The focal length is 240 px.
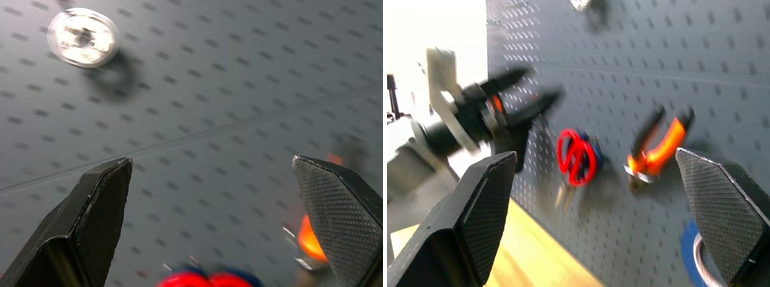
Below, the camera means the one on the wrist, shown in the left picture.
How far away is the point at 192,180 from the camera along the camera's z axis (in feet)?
0.74

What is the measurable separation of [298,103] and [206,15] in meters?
0.13

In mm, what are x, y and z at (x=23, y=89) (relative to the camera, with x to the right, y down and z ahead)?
(-154, -51, 218)

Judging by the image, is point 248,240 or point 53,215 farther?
point 248,240

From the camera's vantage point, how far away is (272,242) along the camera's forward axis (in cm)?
23.4

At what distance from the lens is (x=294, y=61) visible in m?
0.24

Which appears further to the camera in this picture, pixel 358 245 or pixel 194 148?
pixel 194 148

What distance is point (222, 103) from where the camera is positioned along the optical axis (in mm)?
233

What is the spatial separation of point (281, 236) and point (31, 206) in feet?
0.79

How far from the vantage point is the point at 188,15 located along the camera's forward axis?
229 millimetres

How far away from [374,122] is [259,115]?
12.0 cm

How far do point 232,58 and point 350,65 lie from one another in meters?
0.13

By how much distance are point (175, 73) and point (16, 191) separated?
0.603ft

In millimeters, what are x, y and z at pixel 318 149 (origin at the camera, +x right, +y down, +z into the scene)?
(131, 6, 236)

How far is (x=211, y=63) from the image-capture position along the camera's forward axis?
0.23 metres

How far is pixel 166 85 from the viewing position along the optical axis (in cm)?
22.8

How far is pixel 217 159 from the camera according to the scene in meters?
0.23

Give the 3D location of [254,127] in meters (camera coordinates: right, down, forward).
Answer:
(0.064, -0.017, 0.234)

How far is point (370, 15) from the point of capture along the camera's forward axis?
0.25 m

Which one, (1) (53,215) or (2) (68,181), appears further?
(2) (68,181)

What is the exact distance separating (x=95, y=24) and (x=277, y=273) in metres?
0.30
